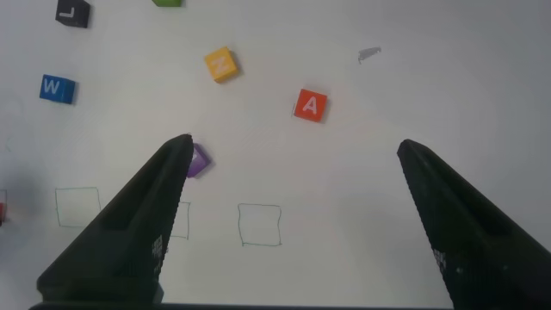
Input: Give me the depth of the yellow block located at (220,64). Reply in plain English.
Output: I'd say 31.5 centimeters.
Input: Checking: how far is point (372,23) from my camera right now? Reply in plain English.
Output: Somewhere near 31.9 centimeters.
Input: Need depth of point (458,89) from the camera. Reply in plain English.
Output: 31.3 centimeters from the camera.
Input: What distance is point (48,149) from the camera at? Reply in plain English.
Output: About 34.8 centimeters from the camera.
Input: Estimate the distance that separates the yellow block located at (220,64) and point (48,149). Reply in plain English.
Output: ~24.5 centimeters
Input: What's the distance to point (310,234) from the camera position? Reply in plain English.
Output: About 32.5 centimeters from the camera.
Input: how far point (196,244) from point (310,234)
Reply in plain English.
Output: Around 13.6 centimeters.
